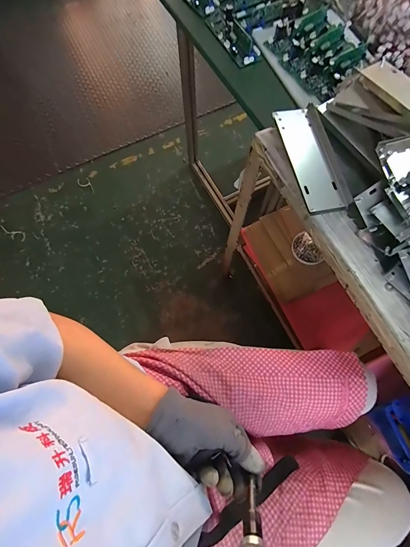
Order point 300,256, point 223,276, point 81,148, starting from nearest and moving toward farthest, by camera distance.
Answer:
point 300,256, point 223,276, point 81,148

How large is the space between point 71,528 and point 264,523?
0.349 metres

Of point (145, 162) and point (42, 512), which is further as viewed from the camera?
point (145, 162)

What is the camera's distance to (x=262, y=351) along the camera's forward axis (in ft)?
1.606

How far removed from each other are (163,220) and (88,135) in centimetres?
81.0

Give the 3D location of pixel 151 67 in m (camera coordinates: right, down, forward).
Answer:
(-0.312, -1.206, 1.641)

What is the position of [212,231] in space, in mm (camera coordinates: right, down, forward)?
(32, -195, 1296)

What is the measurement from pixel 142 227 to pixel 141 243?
7.9 cm

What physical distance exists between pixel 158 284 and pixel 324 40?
93.5cm

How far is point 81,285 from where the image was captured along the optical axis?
1217 millimetres

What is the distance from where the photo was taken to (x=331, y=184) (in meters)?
0.421

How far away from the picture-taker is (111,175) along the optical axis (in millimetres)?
1412

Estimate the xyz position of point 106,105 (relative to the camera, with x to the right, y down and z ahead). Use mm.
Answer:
(-573, -977, 1633)

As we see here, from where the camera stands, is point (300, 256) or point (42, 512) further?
point (300, 256)

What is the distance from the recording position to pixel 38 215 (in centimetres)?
132.7

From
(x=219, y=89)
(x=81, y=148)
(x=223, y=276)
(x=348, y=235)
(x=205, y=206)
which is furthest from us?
(x=81, y=148)

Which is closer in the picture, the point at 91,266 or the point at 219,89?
the point at 91,266

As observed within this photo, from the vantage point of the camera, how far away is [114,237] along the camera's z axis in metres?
1.278

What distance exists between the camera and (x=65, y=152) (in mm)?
1604

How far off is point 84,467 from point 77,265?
3.878 feet

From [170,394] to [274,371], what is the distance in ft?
0.717

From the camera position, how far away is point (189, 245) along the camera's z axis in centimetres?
128.1

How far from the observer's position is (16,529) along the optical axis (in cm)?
14.1
